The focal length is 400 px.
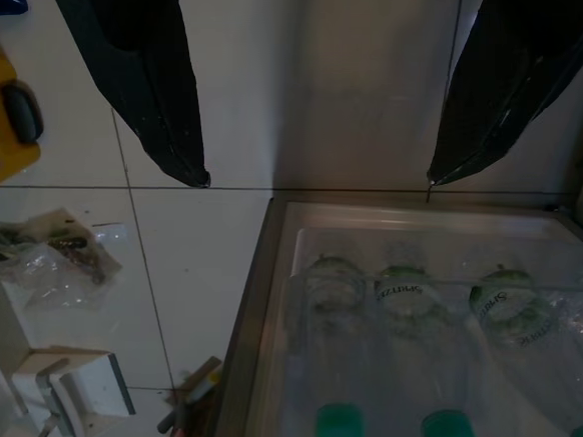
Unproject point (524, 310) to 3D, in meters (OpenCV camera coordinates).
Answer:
(0.207, 0.082, 0.352)

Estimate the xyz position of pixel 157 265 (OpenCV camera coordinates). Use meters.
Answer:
(-0.272, 0.096, 0.803)

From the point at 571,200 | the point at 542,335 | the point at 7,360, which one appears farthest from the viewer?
the point at 7,360

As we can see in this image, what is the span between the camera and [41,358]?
885mm

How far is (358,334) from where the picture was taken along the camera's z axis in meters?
0.340

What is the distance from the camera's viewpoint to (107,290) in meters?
0.825

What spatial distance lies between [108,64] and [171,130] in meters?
0.017

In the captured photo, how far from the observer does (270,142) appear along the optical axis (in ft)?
2.183

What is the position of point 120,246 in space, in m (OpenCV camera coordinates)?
(-0.341, 0.056, 0.787)

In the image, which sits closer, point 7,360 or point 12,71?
point 12,71

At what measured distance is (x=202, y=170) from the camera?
10.4 cm

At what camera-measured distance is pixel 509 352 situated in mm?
326

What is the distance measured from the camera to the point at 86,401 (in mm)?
936

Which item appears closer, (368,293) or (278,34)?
(368,293)

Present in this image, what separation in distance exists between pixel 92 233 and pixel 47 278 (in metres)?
0.114

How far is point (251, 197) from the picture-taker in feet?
2.348

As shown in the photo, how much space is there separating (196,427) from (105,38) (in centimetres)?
95.6

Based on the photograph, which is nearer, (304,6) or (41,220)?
(304,6)

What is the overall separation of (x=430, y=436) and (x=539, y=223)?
1.745 feet

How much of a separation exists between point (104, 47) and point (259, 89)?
589mm

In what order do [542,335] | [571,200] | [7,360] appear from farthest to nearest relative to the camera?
[7,360]
[571,200]
[542,335]

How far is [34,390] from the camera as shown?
2.793 ft

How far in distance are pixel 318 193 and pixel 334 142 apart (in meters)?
0.095
